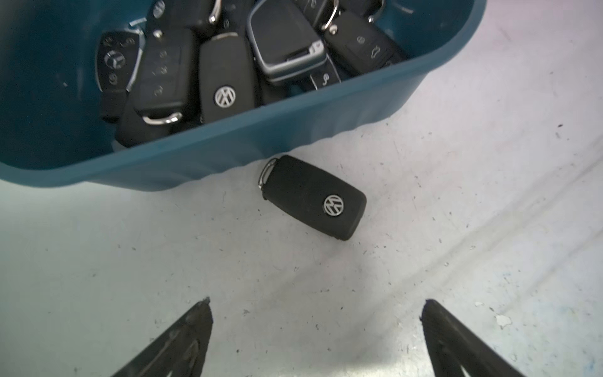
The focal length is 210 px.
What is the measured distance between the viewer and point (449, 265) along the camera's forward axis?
0.422 feet

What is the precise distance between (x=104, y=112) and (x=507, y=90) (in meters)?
0.275

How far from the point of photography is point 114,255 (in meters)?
0.132

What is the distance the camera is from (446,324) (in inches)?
2.97

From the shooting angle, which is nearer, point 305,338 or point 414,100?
point 305,338

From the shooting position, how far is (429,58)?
0.293ft

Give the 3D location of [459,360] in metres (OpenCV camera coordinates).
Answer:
(0.050, 0.053, 0.069)

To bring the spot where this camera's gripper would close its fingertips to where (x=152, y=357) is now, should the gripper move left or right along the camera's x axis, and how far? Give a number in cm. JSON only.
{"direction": "left", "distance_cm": 4.8}

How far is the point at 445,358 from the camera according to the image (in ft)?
0.254

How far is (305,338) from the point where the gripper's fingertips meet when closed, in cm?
4.1

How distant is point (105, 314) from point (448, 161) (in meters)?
0.233

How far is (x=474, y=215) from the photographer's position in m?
0.134

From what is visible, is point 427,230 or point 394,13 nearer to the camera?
point 427,230

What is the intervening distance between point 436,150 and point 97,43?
0.819 ft

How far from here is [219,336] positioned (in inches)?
4.82

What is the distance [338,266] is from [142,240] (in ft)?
0.409

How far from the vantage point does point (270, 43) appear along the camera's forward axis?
0.397ft

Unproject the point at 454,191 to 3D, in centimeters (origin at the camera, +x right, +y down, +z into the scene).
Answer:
(9.7, 0.2, 13.8)

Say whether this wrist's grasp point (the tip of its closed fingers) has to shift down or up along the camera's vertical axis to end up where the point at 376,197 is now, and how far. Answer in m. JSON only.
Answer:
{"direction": "up", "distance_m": 0.045}

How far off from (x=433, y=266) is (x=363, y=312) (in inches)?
1.99

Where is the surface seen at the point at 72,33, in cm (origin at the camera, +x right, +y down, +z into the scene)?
(-15.3, -9.5, 13.8)

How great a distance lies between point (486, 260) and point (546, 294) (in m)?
0.037

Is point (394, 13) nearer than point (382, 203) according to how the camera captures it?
No

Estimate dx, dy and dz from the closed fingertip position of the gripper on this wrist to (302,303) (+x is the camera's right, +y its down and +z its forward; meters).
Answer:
(-0.002, 0.014, 0.030)

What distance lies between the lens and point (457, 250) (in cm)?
13.0
